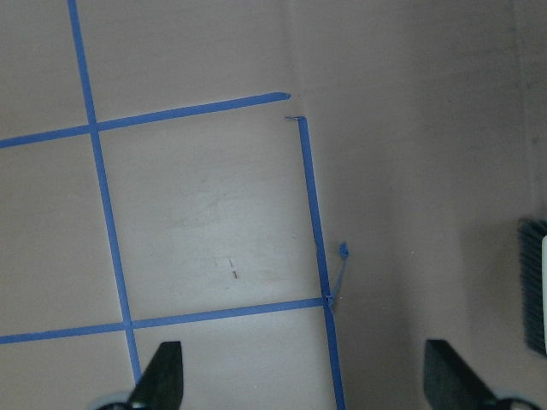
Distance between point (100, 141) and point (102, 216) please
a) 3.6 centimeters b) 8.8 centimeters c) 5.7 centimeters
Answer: b)
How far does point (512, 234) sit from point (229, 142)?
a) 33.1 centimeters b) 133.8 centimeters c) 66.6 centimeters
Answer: a)
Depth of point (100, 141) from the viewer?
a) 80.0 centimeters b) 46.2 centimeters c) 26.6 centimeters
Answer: b)
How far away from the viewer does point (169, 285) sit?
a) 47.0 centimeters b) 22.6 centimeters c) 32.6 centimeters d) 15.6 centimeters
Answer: a)
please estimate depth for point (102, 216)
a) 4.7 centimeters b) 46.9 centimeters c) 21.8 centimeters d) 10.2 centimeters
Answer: b)
